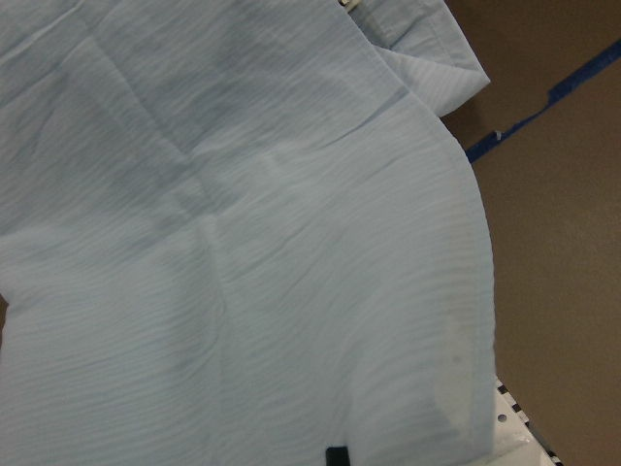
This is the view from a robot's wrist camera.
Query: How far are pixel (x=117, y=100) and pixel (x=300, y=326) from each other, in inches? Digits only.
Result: 9
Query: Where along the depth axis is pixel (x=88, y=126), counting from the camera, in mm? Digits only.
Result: 336
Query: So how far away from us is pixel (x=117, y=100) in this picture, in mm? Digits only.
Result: 330
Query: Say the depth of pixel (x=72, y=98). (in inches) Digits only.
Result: 13
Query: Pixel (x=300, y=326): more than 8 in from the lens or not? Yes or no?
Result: Yes.
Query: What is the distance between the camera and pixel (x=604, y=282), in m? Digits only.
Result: 0.32
